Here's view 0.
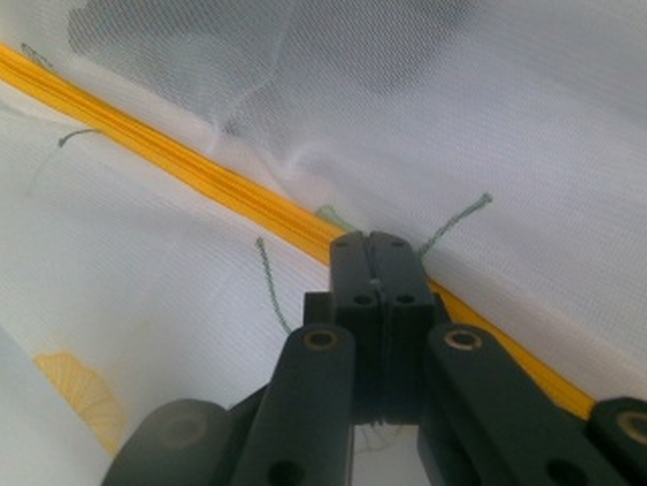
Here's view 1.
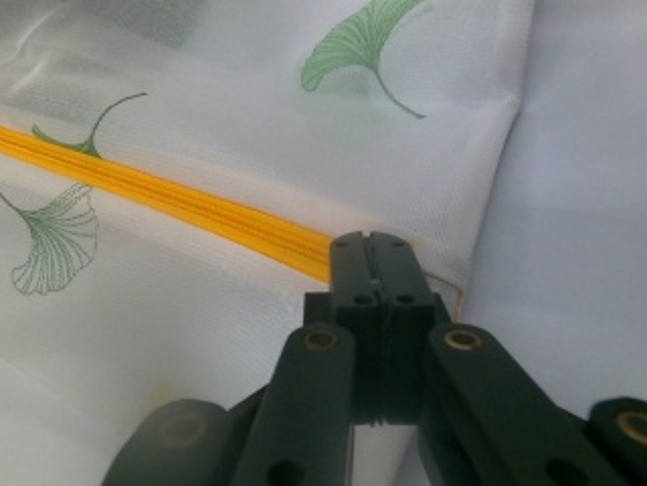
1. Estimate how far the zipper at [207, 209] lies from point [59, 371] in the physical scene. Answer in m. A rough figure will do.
0.09
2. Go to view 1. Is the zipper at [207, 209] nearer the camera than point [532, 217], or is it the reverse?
point [532, 217]
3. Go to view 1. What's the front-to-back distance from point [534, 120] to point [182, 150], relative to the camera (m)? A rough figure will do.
0.04
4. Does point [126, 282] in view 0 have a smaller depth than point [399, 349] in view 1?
no
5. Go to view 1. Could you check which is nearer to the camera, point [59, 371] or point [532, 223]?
point [532, 223]
